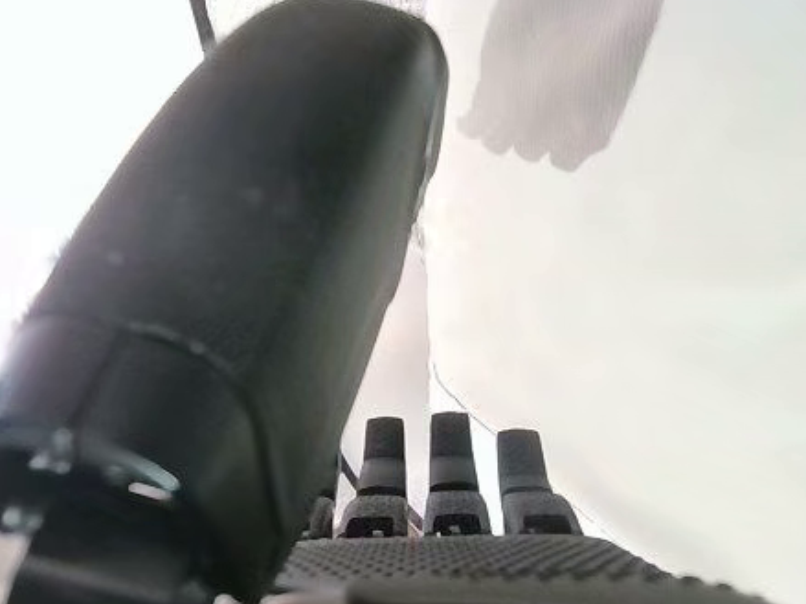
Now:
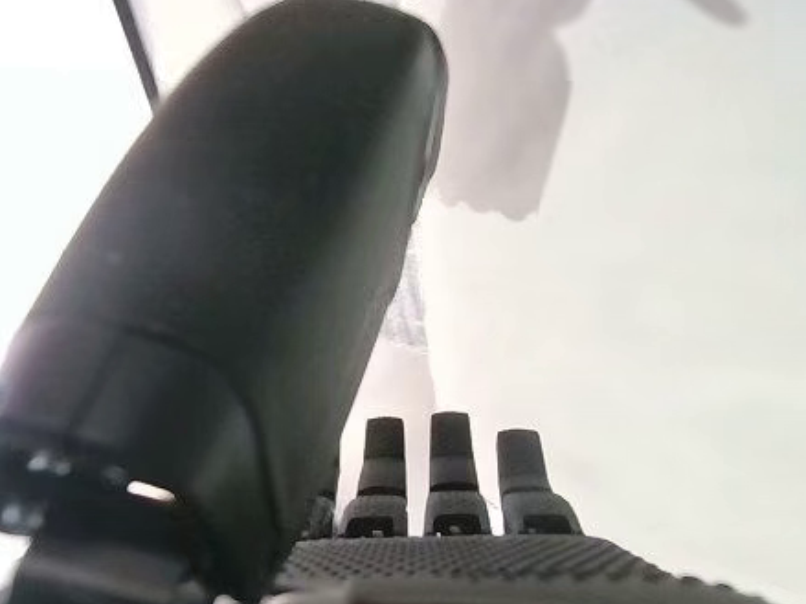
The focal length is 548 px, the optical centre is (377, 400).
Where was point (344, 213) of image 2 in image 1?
on the gripper
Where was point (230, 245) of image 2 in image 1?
on the gripper
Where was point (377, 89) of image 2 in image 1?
on the gripper
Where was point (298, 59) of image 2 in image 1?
on the gripper
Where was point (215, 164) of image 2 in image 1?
on the gripper
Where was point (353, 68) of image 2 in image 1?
on the gripper
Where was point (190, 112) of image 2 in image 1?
on the gripper
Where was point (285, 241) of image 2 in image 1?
on the gripper
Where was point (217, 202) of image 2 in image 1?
on the gripper
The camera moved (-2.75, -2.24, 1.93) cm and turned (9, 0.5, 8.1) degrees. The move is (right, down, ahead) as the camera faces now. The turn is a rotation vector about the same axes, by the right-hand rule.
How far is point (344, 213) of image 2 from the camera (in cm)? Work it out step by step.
Same point in image 1: it moves with the camera, so can't triangulate
Depth: about 6.4 cm
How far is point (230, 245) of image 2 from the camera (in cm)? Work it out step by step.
Same point in image 1: it moves with the camera, so can't triangulate
Depth: about 5.6 cm
